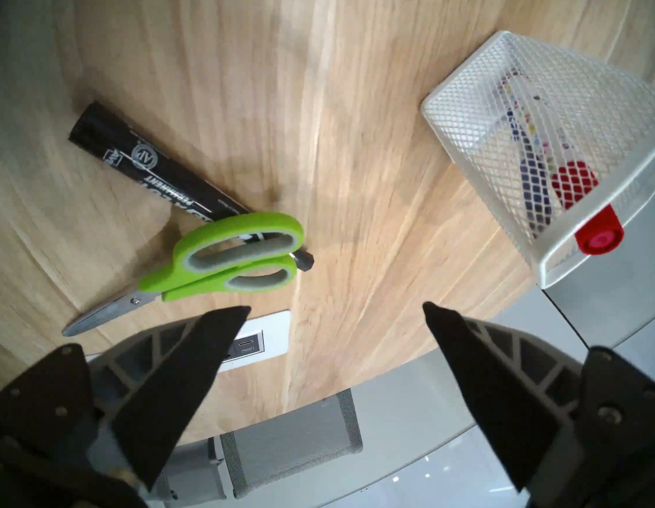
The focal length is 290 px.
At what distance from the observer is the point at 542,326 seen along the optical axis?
174.3cm

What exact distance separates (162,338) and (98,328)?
18.5cm

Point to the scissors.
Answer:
[216,262]

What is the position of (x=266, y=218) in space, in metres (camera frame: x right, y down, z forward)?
(-0.032, -0.019, 0.147)

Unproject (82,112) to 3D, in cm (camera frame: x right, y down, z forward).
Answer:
(-10.2, -5.7, 9.7)

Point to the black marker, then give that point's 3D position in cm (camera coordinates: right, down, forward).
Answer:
(156, 169), at (-7.3, -3.6, 11.5)

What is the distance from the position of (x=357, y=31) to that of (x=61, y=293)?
0.23 metres

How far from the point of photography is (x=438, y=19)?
0.12 meters

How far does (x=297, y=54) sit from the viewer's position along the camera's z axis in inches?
4.47

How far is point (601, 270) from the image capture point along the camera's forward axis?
1514 millimetres

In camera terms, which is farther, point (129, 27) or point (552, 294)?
point (552, 294)

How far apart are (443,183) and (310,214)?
4.51 inches

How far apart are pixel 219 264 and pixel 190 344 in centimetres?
8.7

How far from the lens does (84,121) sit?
0.295 ft

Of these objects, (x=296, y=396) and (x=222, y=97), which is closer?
(x=222, y=97)

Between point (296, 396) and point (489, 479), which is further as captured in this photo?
point (489, 479)

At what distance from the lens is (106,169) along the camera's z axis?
0.393ft

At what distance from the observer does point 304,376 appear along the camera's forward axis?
0.51 m

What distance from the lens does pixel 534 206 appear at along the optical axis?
103 mm
